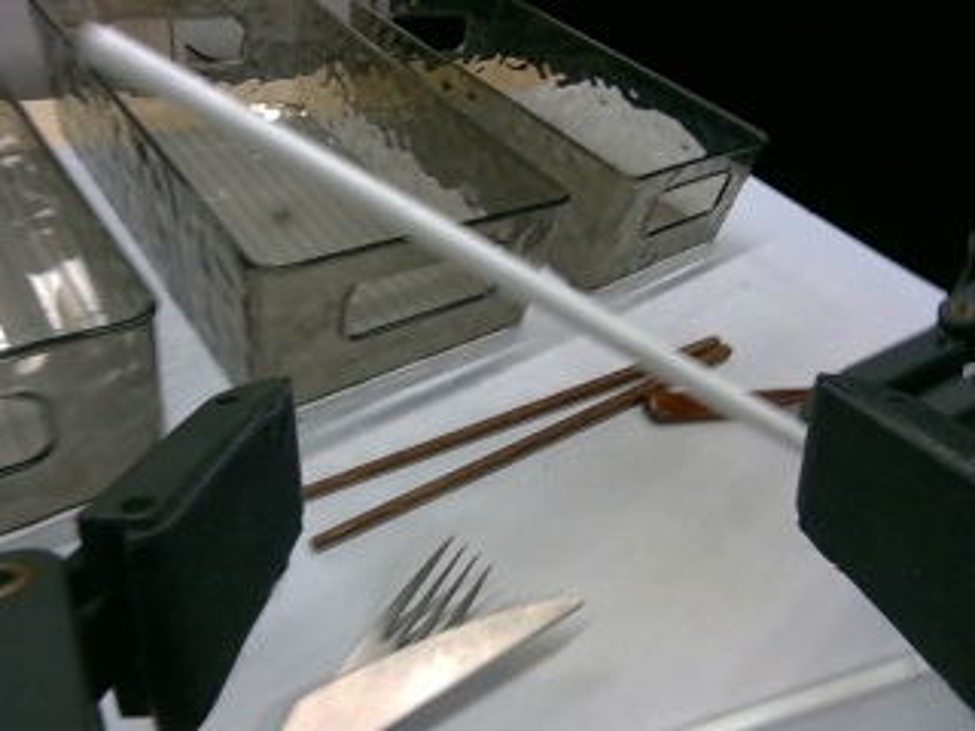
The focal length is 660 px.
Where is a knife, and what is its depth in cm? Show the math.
Location: (388, 686)
Opposite edges: (419, 640), (443, 693)
Size in the image = √((443 - 419)² + (693 - 640)²) = 58 px
Real size ≈ 1.7 cm
Distance from the camera = focal length × real size / size in the image = 660 × 1.7 / 58 = 19.3 cm
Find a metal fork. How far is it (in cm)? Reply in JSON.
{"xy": [406, 622], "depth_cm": 21.9}
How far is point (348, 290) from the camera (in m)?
0.244
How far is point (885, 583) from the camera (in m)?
0.080
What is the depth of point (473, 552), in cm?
24.7
